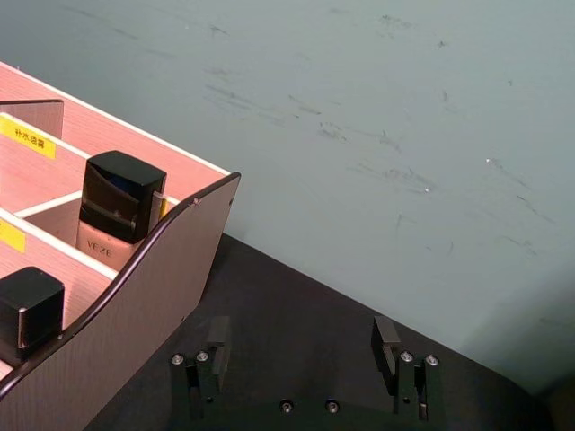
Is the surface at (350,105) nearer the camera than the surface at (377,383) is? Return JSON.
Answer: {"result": false}
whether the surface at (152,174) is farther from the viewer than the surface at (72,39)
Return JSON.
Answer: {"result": false}
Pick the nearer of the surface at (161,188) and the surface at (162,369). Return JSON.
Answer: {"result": "surface at (161,188)"}
